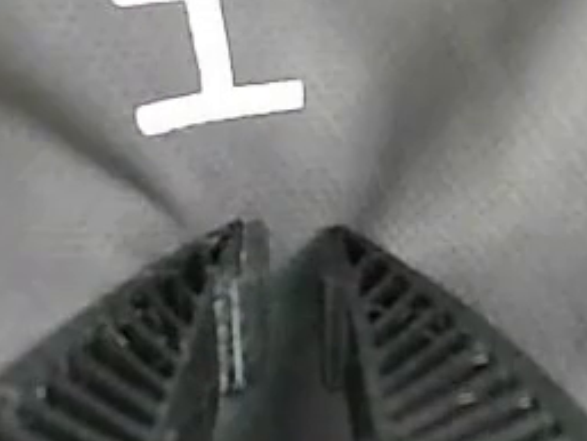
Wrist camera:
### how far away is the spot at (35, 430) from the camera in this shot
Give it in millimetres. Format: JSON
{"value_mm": 103}

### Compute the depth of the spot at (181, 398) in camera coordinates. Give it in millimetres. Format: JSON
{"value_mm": 113}

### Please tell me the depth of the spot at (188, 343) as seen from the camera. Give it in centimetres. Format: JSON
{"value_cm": 11.6}

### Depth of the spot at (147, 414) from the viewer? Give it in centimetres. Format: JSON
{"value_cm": 10.6}

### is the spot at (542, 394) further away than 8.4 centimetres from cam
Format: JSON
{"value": true}

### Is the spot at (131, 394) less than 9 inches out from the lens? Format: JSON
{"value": true}

